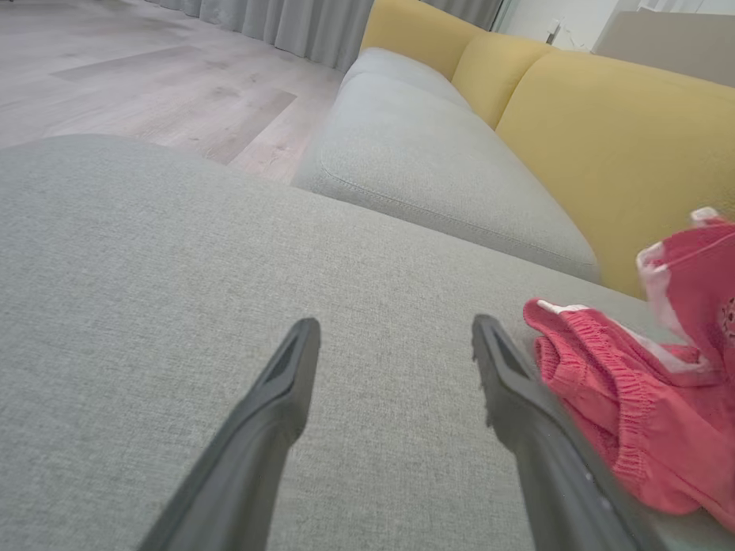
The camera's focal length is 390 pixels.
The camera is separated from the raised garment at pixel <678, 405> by 199 millimeters.
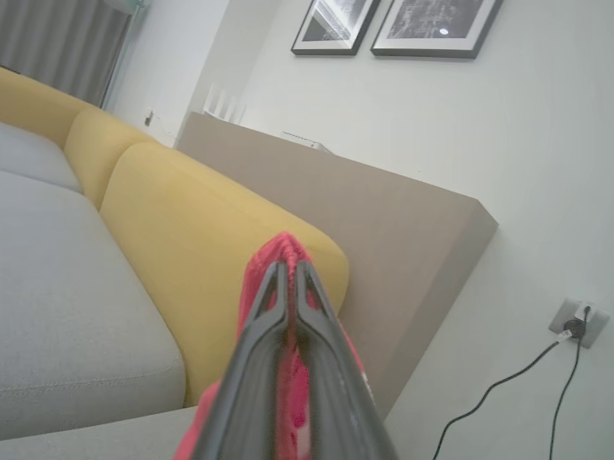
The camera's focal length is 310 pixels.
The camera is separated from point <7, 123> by 1896 millimeters.
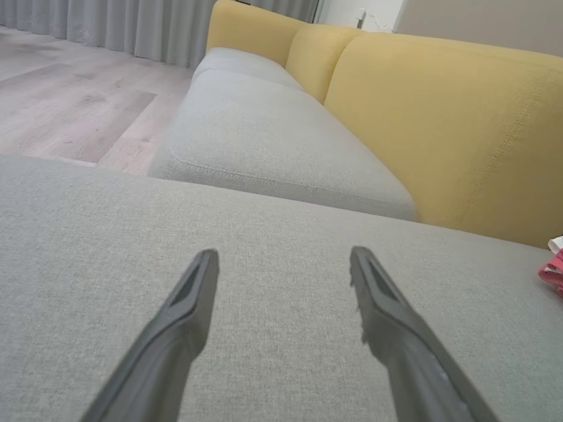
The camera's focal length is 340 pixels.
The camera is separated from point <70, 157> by 1187 millimeters.
